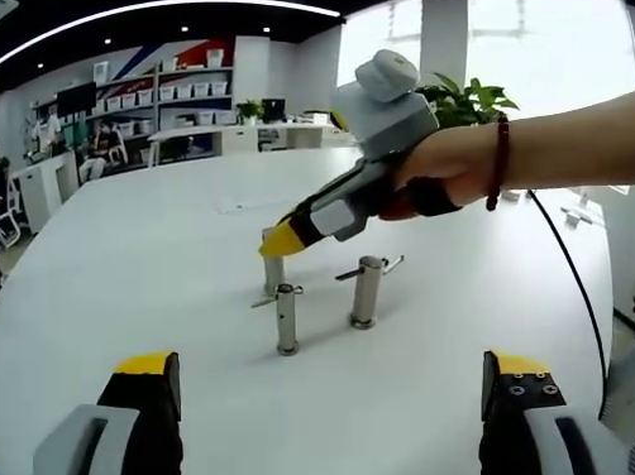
point <372, 327> distance to camera - 9.0 in
depth to point <476, 250> - 14.5 in
Euclidean distance point <110, 126> to point <371, 49> - 182.0 in
distance camera to point <521, 181> - 6.0 in
farther of point <330, 212> and point <371, 49> - point <371, 49>
est. distance point <330, 212> to point <521, 181> - 5.9 in
point <110, 126> depth (from camera) - 136.6 in
